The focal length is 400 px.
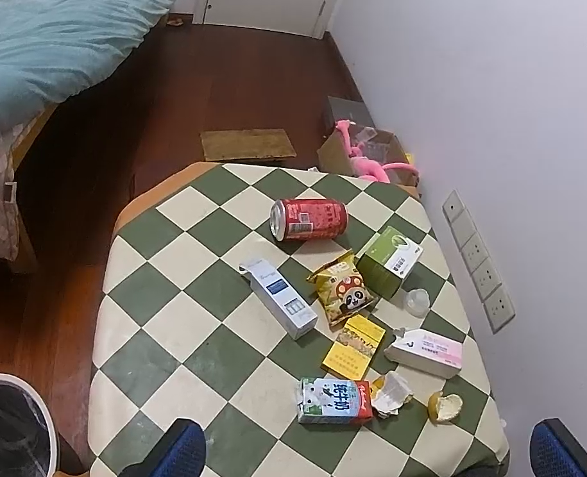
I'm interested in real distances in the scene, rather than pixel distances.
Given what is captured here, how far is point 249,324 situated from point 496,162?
0.82 metres

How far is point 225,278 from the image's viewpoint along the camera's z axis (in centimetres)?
56.9

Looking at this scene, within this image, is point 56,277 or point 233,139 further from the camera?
point 233,139

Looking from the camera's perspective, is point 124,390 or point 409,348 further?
point 409,348

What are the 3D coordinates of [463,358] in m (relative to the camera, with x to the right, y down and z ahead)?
(0.267, 0.187, 0.555)

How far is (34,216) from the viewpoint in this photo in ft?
3.60

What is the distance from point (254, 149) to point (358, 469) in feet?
3.18

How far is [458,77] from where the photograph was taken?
3.757 ft

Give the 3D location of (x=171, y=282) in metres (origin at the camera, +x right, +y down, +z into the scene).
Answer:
(-0.176, 0.057, 0.544)

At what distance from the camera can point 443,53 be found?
4.045 ft

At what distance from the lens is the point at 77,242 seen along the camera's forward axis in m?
1.07

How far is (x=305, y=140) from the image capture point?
1.67 metres

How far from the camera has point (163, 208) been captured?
2.081 feet

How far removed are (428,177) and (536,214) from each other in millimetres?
509

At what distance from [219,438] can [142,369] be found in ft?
0.43

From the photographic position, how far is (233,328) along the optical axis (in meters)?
0.52

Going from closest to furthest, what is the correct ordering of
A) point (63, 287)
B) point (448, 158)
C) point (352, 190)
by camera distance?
1. point (352, 190)
2. point (63, 287)
3. point (448, 158)

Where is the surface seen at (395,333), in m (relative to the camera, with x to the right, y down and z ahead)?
(0.151, 0.140, 0.557)

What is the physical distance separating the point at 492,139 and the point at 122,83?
1.66 meters

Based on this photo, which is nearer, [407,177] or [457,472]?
[457,472]

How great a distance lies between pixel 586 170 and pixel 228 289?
2.487 ft

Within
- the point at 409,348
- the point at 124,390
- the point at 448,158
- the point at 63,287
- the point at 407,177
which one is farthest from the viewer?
the point at 407,177

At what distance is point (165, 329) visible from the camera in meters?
0.49
